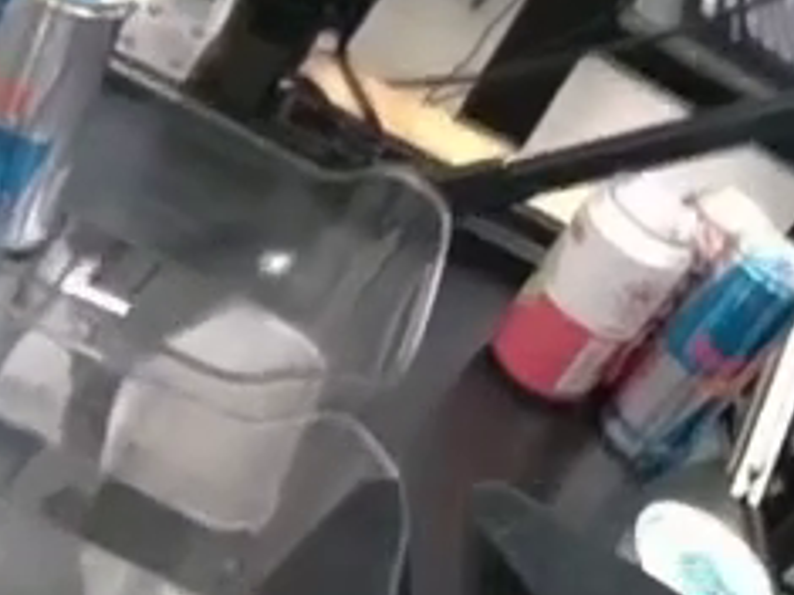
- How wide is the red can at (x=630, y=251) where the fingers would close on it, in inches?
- approx. 2.5 inches
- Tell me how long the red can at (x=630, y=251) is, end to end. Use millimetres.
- approx. 131 millimetres
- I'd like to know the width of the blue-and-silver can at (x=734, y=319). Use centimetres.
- approx. 5.2 centimetres
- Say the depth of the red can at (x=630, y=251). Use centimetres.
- approx. 55.0 centimetres
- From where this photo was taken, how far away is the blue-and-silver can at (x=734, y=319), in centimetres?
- approx. 55.4 centimetres
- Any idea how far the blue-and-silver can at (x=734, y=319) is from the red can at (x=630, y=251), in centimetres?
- approx. 6.4 centimetres
